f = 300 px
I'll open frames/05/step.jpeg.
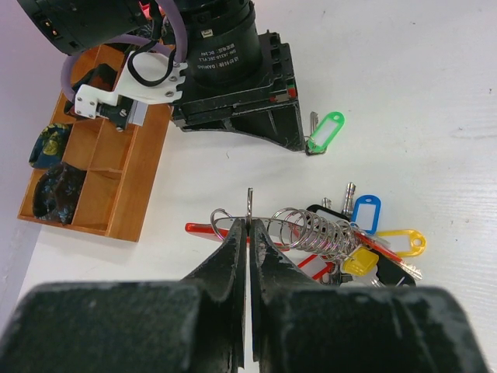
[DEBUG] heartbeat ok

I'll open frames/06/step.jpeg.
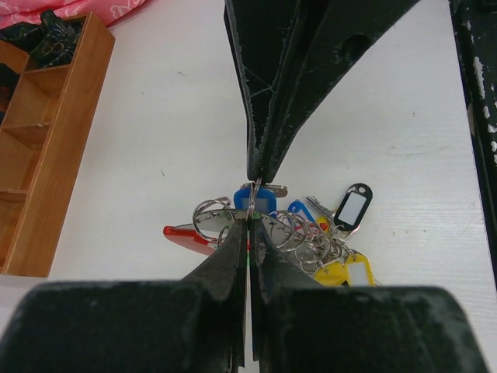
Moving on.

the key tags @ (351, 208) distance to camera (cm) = 27
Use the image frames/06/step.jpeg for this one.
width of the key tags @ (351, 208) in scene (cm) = 2
